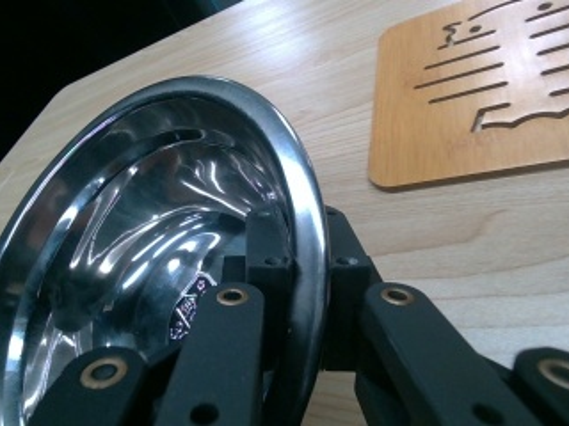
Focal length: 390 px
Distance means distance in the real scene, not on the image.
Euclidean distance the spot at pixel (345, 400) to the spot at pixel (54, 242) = 147 mm
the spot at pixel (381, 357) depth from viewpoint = 66 mm
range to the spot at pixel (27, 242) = 170 mm
